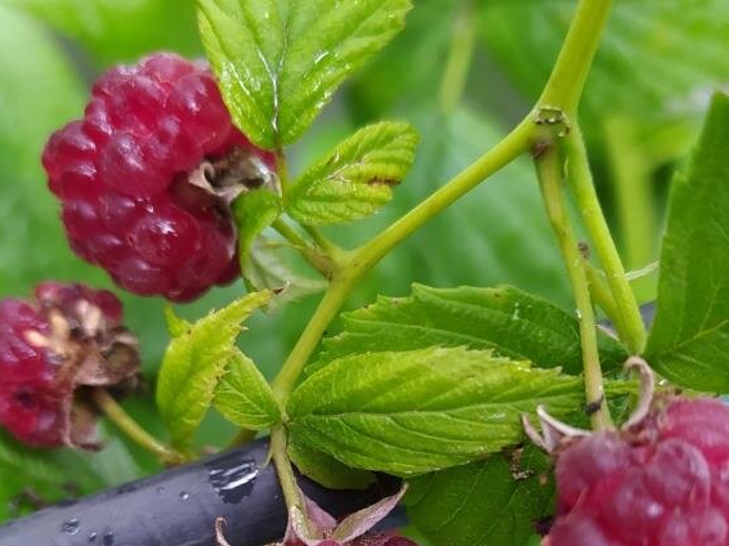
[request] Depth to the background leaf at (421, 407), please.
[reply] Roughly 11.6 centimeters.
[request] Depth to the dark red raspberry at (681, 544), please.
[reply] Roughly 10.7 centimeters.
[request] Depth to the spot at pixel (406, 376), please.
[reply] Roughly 11.6 centimeters.
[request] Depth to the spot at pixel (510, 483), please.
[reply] Roughly 12.4 centimeters.
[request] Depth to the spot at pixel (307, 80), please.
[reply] Roughly 12.3 centimeters.
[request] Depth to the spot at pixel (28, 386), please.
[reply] Roughly 13.8 centimeters.
